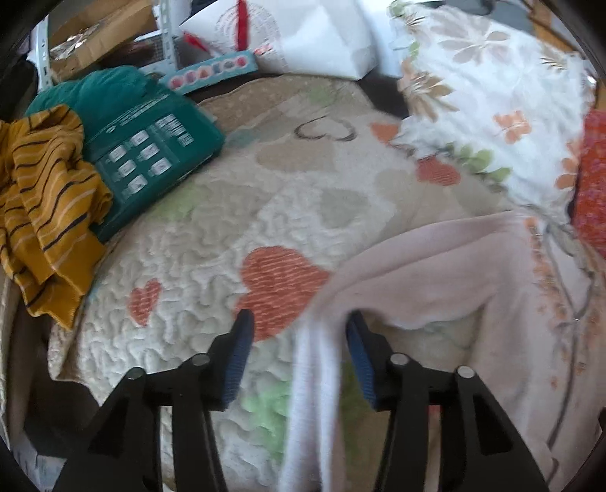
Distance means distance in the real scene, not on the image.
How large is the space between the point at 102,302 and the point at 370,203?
0.312m

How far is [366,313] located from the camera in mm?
145

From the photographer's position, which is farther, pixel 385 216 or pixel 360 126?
pixel 360 126

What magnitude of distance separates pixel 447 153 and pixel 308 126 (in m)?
0.258

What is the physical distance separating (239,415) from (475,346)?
0.671ft

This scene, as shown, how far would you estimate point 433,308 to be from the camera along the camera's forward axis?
0.164m

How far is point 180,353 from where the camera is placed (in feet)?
0.491

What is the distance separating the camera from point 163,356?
0.482 feet

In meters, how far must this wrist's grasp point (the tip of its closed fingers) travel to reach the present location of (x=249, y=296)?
0.066

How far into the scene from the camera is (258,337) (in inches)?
6.35

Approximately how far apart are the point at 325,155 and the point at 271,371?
11.15 inches

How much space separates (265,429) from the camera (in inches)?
4.79

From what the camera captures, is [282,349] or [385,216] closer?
[282,349]

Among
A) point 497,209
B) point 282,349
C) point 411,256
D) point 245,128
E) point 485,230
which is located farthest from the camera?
point 245,128

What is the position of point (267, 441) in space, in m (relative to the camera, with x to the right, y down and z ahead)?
(-0.022, 0.125, 0.117)

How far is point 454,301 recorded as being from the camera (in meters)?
0.170

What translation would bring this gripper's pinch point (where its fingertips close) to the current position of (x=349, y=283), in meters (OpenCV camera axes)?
(0.033, -0.015, 0.023)

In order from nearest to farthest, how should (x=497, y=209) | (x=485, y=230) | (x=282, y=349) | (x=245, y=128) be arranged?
(x=282, y=349), (x=485, y=230), (x=497, y=209), (x=245, y=128)

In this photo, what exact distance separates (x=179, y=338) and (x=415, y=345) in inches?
7.45

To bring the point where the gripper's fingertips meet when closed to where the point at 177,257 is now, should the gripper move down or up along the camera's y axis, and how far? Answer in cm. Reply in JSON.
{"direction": "up", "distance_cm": 3.1}

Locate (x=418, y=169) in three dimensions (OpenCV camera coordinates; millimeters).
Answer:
(184, -130, 313)

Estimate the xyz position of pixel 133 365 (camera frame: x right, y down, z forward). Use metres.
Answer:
(-0.137, 0.092, 0.138)

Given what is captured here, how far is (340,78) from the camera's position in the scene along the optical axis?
18.24 inches

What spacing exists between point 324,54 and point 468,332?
588 millimetres

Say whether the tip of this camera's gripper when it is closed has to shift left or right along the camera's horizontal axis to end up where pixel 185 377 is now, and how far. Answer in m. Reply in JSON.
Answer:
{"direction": "left", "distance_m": 0.038}

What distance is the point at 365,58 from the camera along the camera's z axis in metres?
0.416
